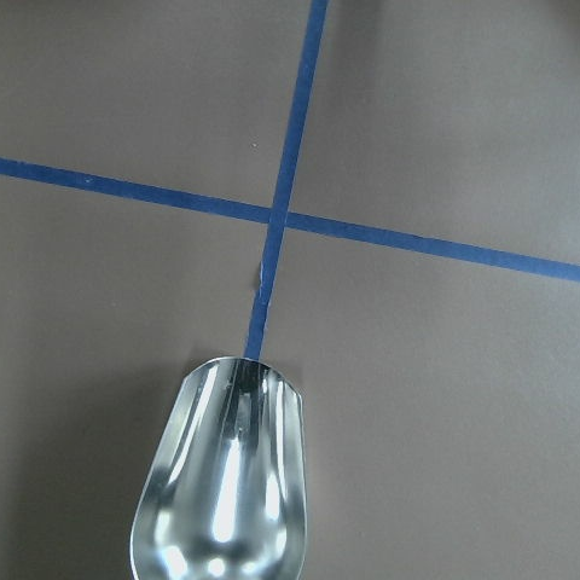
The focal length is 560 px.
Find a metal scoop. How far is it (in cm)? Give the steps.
Position in the image: (222, 510)
Endpoints: (150, 468), (302, 468)
Size in the image = 302 - 150 = 152 px
Actual size ≈ 8.8 cm
Depth = focal length × actual size / size in the image = 560 × 8.8 / 152 = 32.4 cm
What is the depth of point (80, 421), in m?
0.34
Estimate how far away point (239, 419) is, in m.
0.33
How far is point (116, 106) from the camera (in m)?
0.34
